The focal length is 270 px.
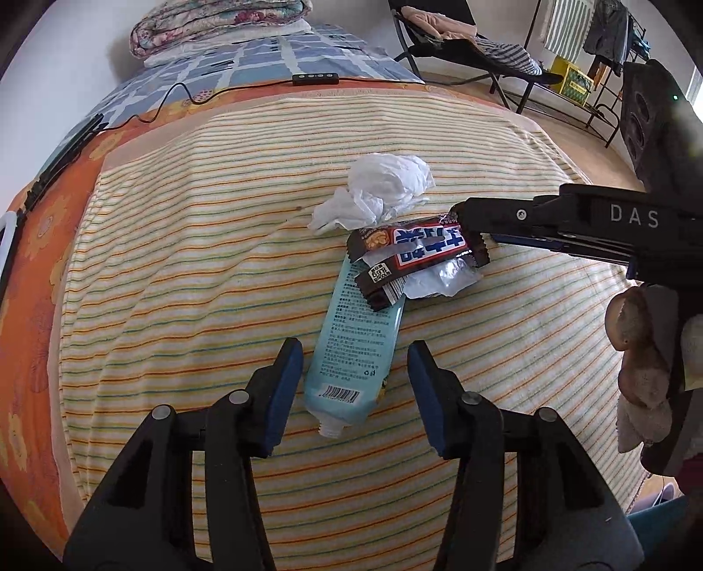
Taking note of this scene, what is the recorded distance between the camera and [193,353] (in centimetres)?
11.5

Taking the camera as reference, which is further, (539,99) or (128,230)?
(539,99)

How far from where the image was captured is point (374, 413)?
11.5cm

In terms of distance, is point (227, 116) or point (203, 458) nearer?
point (203, 458)

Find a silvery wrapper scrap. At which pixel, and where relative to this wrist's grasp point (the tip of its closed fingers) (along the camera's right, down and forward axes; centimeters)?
(447, 281), offset (5.1, -3.3, 0.6)

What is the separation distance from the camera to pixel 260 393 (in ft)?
0.26

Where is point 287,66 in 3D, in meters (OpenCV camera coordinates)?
(-0.141, -0.458, 0.443)

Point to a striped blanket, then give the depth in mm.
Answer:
[175,272], 134 mm

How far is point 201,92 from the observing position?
304mm

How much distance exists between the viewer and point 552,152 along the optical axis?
0.958 ft

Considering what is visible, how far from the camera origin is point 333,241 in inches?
6.16

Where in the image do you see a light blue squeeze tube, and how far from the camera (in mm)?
(356,346), 115 mm

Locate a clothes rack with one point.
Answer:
(599, 98)

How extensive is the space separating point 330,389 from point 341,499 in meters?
0.06

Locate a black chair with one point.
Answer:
(448,51)

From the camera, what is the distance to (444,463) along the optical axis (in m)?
0.10

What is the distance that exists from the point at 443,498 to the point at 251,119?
31.9 centimetres

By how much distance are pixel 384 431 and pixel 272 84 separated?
1.431 feet

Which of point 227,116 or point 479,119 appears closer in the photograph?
point 227,116

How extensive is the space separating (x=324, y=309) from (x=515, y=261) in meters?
0.14

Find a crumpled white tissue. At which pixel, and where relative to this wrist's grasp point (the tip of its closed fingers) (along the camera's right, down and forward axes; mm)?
(382,188), offset (17, -85, 17)

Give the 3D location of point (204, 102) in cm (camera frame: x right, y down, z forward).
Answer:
(-21.3, -25.2, 28.6)

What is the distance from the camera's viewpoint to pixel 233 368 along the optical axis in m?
0.12
